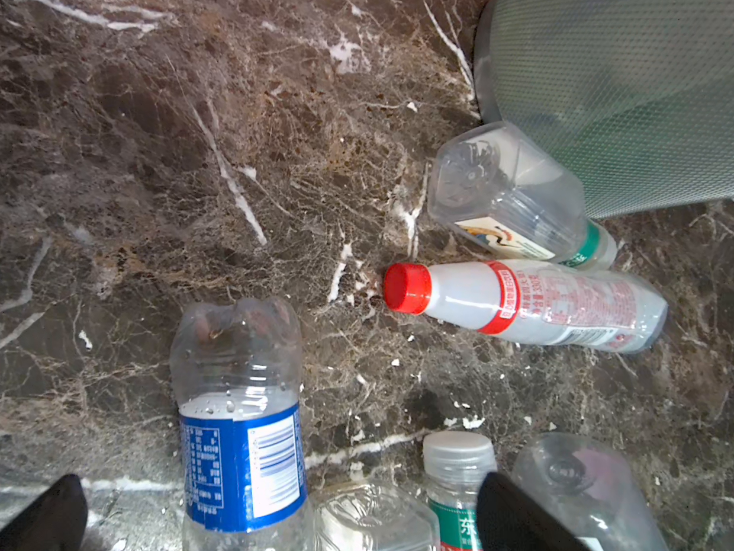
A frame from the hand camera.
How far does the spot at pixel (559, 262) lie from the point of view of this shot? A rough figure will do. 32 cm.
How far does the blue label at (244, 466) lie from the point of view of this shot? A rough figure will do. 16 cm.
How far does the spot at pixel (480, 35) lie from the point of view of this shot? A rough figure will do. 35 cm.
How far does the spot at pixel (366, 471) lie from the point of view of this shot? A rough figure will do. 26 cm.
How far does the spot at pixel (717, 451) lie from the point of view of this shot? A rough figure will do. 50 cm.
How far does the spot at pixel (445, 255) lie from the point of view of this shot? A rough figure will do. 32 cm.
